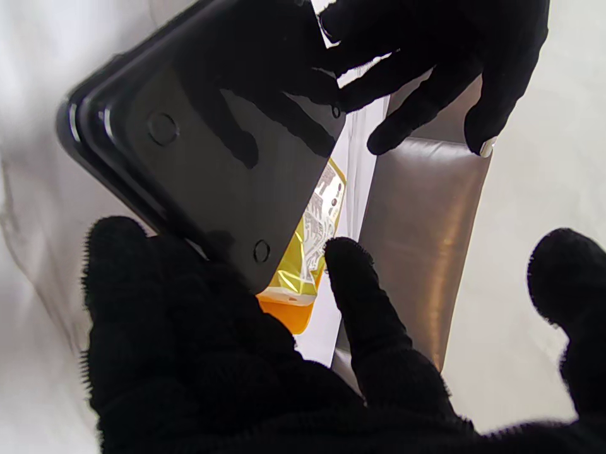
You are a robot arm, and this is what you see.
<question>Estimate the distance from the camera to the spot at pixel (46, 384). Tell me briefly.</question>
<answer>Around 0.199 meters.</answer>
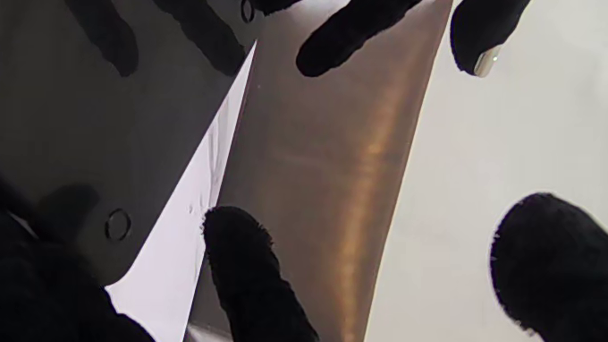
<question>Estimate the distance from the camera to the spot at pixel (427, 190). Tell me briefly.</question>
<answer>Around 0.474 meters.</answer>
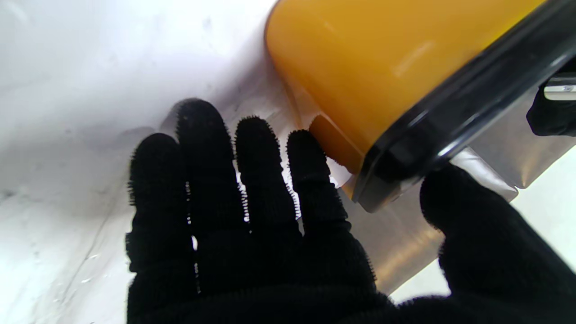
<question>Estimate the distance from the camera to the spot at pixel (341, 215). Tell me briefly.</question>
<answer>Around 0.098 meters.</answer>
